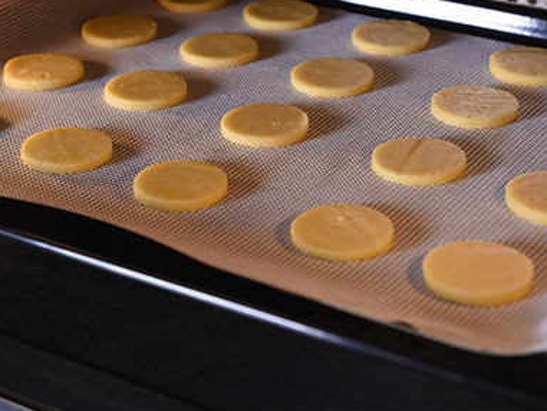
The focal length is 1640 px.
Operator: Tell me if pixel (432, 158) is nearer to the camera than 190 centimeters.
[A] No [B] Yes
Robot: B
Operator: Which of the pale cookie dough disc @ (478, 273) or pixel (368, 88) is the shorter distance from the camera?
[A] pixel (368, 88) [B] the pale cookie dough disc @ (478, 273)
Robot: B
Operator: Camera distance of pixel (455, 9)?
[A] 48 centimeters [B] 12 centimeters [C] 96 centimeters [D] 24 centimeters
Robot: C
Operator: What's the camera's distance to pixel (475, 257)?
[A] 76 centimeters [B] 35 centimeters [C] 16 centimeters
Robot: A
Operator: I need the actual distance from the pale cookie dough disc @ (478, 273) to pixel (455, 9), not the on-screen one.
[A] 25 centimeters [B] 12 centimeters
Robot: A
